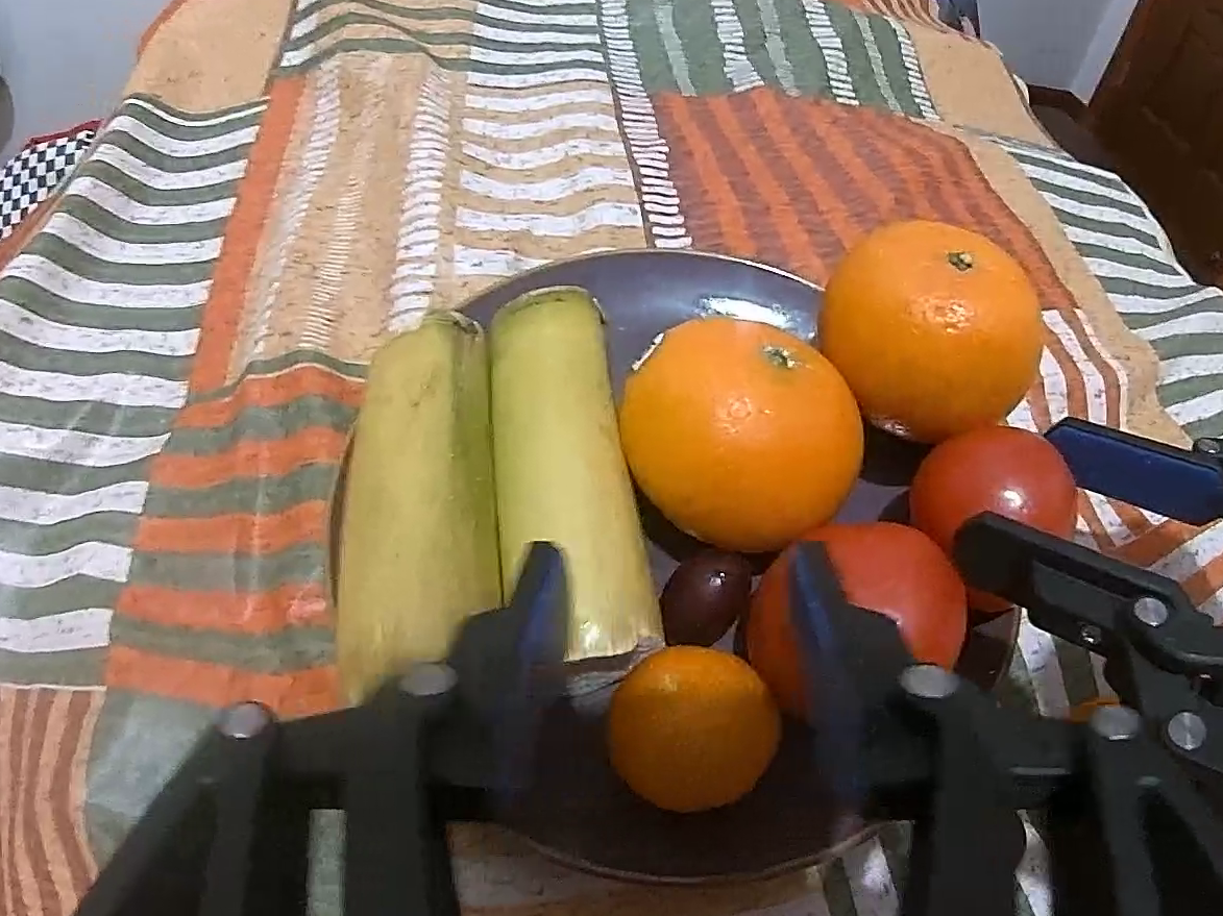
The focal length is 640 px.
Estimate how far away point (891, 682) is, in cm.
7.6
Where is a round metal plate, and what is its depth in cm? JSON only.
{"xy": [578, 812], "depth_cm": 11.9}
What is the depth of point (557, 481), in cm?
14.5
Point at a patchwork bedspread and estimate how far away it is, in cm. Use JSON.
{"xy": [416, 97], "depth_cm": 25.2}
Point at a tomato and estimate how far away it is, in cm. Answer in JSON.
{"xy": [1001, 469], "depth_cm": 13.9}
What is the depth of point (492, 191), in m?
0.240
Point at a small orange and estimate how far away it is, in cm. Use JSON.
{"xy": [740, 422], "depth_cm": 14.3}
